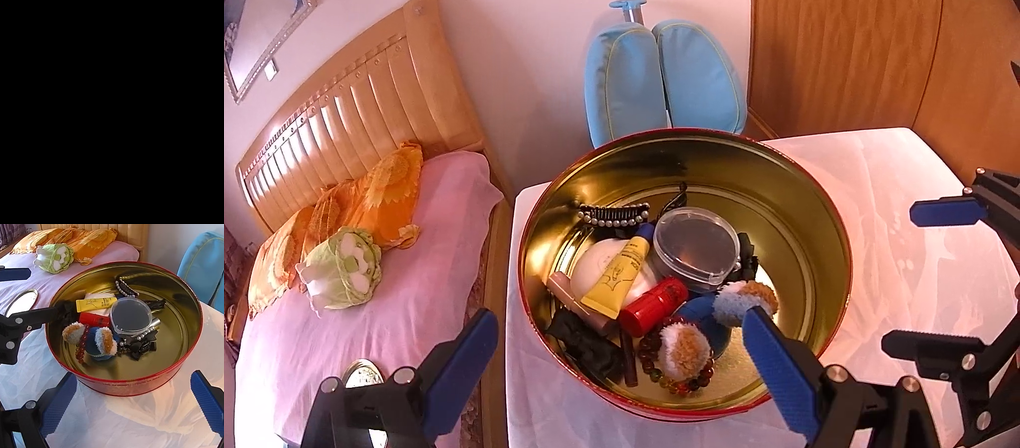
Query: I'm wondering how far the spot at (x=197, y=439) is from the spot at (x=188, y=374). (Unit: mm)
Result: roughly 120 mm
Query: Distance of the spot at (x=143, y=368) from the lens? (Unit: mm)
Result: roughly 258 mm
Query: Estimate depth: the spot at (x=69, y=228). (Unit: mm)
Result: roughly 1157 mm
